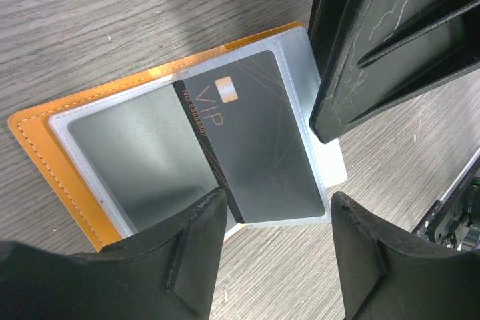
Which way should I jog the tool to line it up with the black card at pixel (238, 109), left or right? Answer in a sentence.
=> Compared with the jaws, the black card at pixel (238, 109) is off to the left.
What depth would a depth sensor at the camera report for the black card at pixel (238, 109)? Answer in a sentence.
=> The distance from the camera to the black card at pixel (238, 109) is 5.2 in.
